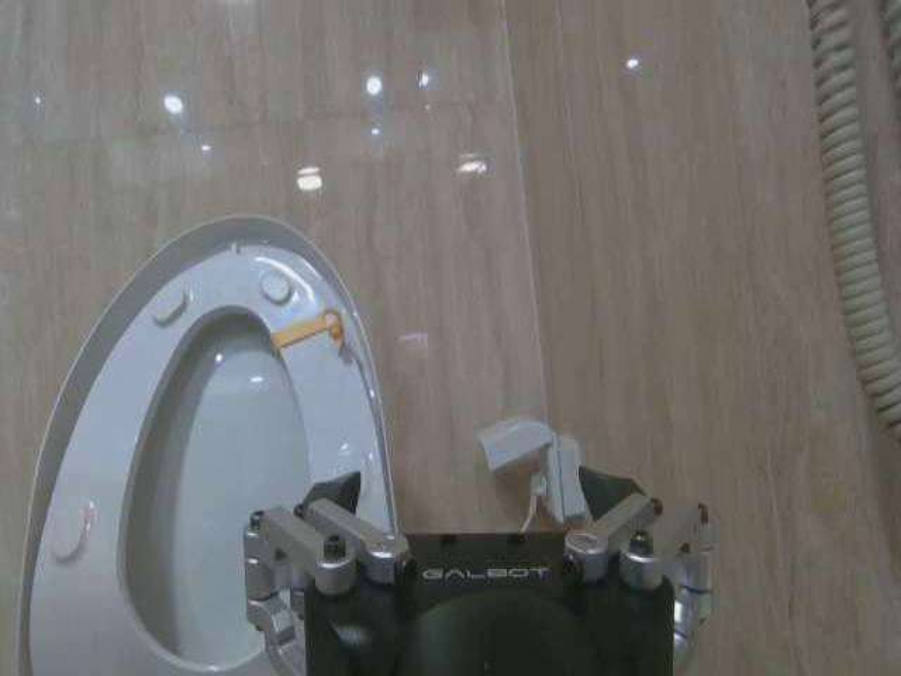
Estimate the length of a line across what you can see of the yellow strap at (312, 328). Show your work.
True size ≈ 8.7 cm
Endpoints: (272, 333), (342, 325)
Size in pixels = √((342 − 272)² + (333 − 325)²) = 70 px
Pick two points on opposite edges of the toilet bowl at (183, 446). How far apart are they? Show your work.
True size ≈ 38.5 cm
Endpoints: (44, 446), (385, 446)
Size in pixels = 385 − 44 = 341 px
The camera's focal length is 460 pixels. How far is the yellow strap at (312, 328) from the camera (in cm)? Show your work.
Distance from the camera = focal length × true size / size in pixels = 460 × 8.7 / 70 = 57.2 cm
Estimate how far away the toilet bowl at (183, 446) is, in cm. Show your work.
Distance from the camera = focal length × true size / size in pixels = 460 × 38.5 / 341 = 51.9 cm
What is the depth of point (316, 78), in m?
0.879
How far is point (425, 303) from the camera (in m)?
0.856
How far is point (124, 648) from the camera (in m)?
0.435
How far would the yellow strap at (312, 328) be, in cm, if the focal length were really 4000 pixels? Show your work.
Distance from the camera = focal length × true size / size in pixels = 4000 × 8.7 / 70 = 497.1 cm
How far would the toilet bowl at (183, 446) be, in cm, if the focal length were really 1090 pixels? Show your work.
Distance from the camera = focal length × true size / size in pixels = 1090 × 38.5 / 341 = 123.1 cm
